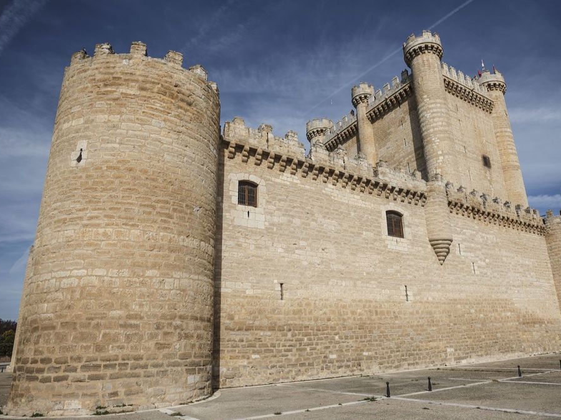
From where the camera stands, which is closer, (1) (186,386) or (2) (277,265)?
(1) (186,386)

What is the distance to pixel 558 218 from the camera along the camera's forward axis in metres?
22.4

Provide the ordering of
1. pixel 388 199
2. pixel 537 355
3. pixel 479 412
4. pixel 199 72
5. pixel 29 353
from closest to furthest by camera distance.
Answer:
pixel 479 412
pixel 29 353
pixel 199 72
pixel 388 199
pixel 537 355

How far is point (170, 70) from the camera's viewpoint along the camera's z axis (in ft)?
33.0

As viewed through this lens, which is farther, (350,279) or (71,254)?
(350,279)

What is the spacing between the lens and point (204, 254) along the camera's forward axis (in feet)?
31.7

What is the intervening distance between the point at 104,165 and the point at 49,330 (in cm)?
349

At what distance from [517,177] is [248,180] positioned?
771 inches

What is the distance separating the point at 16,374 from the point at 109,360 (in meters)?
1.87

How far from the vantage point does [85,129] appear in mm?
9326

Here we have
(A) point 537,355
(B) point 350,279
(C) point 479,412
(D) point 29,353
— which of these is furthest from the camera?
(A) point 537,355

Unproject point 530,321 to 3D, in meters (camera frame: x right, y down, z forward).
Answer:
(12.64, 5.64, 19.26)

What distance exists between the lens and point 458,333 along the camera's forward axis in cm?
1571

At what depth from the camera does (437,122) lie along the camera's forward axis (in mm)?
20141

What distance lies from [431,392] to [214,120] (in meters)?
8.61

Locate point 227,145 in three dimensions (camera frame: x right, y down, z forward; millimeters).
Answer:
(-1588, -1979, 12237)

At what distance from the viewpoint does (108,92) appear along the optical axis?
9526 millimetres

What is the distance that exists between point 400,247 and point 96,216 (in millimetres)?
11005

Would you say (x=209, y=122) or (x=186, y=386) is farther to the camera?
(x=209, y=122)

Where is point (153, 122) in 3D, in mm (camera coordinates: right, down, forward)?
(-2957, -2037, 9467)

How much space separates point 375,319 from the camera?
1351 cm

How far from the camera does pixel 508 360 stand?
16.8 metres

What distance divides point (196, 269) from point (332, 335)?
17.7 feet
